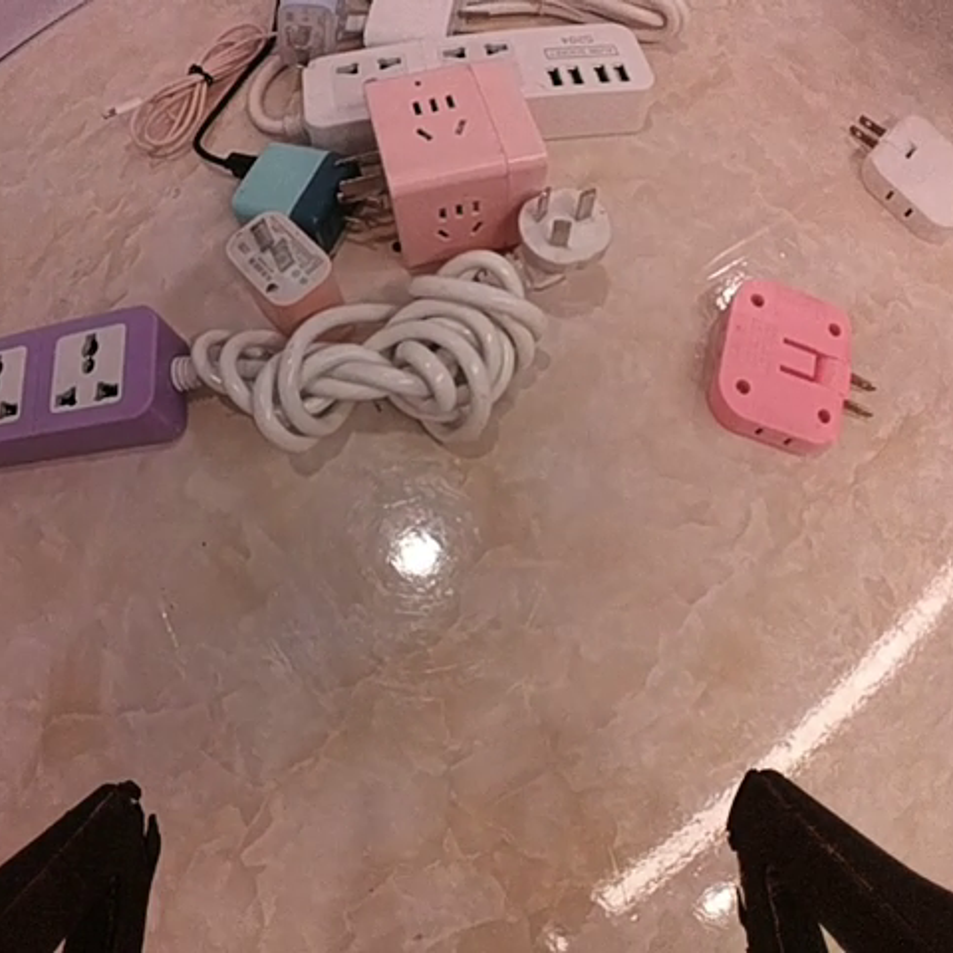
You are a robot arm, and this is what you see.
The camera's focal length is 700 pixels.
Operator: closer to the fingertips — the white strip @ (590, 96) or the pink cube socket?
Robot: The pink cube socket
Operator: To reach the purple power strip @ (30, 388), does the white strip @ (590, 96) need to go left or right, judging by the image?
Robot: Left
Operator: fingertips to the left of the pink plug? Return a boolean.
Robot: True
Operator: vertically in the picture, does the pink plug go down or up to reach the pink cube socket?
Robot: Up
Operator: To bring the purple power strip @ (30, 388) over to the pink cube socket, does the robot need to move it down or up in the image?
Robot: Up
